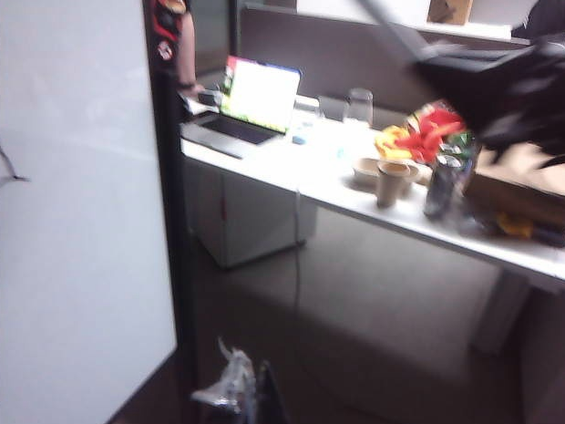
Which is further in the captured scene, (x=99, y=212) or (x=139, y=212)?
(x=139, y=212)

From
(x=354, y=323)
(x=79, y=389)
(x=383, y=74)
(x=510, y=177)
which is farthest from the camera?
(x=354, y=323)

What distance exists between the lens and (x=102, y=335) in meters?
0.552

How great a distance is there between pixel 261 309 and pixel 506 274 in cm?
96.5

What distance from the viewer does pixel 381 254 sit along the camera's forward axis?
2.135 meters

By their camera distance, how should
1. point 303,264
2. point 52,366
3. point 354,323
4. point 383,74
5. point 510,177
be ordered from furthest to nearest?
1. point 303,264
2. point 354,323
3. point 383,74
4. point 510,177
5. point 52,366

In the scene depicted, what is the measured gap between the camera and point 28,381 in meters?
0.462

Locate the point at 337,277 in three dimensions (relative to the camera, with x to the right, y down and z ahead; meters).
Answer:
(0.264, 0.314, 1.970)

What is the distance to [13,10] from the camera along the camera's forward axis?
1.131ft

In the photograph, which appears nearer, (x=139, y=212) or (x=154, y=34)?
(x=154, y=34)

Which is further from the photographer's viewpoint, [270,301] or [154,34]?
[270,301]

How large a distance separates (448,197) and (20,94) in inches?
37.27

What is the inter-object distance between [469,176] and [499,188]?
0.250ft

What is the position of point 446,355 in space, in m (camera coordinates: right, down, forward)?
(0.640, 0.557, 1.600)

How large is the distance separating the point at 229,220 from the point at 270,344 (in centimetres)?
56.5

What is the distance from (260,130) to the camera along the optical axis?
4.815ft

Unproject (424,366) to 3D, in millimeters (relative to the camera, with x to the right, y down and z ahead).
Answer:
(535, 582, 1555)

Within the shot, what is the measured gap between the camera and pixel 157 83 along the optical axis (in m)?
0.509

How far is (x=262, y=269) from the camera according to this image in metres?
2.008

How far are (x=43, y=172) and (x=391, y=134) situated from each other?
124.9 centimetres

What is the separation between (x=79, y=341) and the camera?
51.7 cm

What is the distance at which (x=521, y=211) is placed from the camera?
3.366ft

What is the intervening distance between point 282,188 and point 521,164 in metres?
0.636
